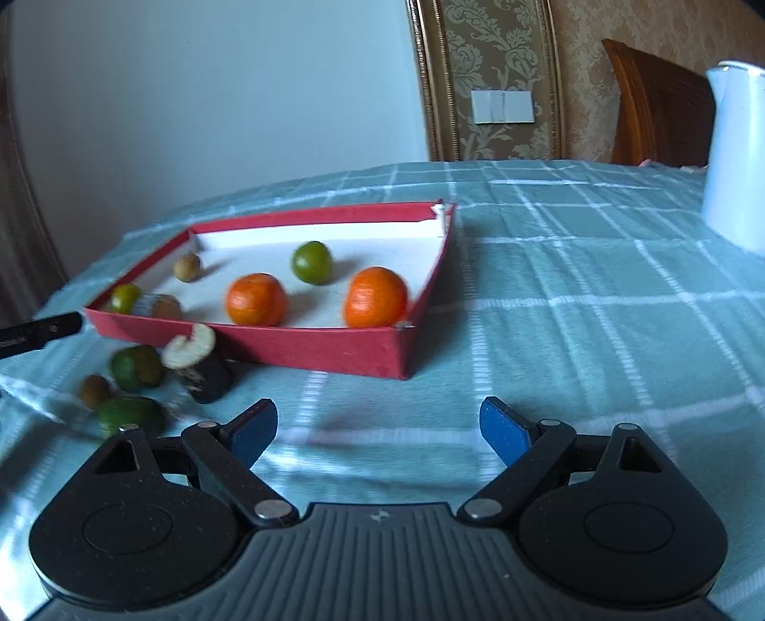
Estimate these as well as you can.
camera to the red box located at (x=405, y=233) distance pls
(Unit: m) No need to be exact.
0.33 meters
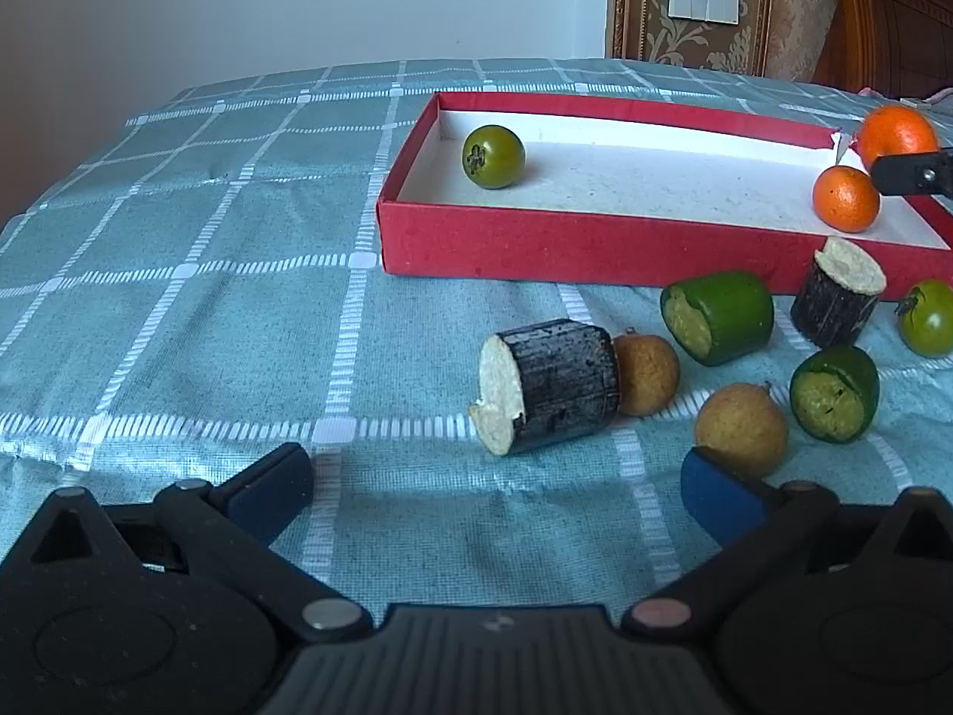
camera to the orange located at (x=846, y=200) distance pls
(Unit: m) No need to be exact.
0.28 meters
